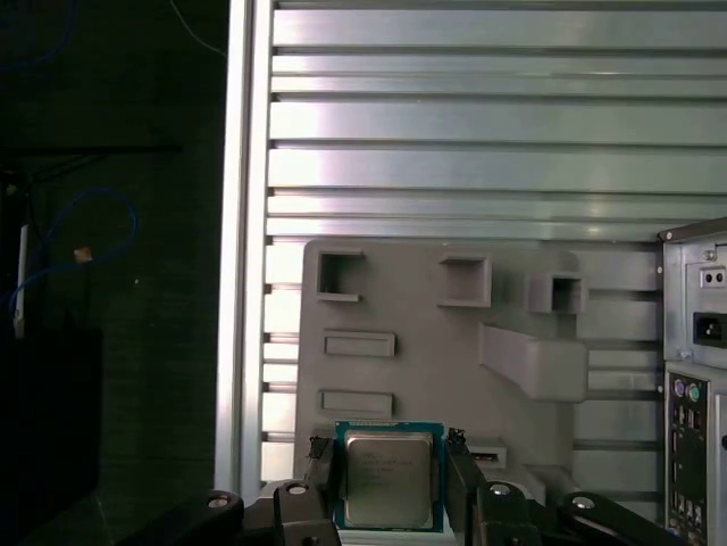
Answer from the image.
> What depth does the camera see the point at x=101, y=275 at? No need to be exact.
123 cm.
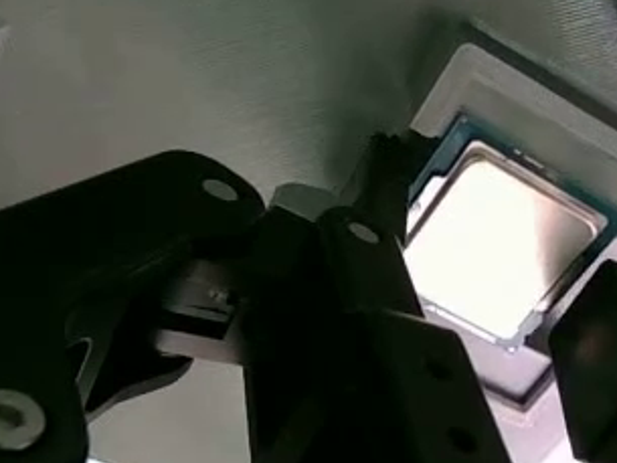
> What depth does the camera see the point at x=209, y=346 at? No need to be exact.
11 cm.
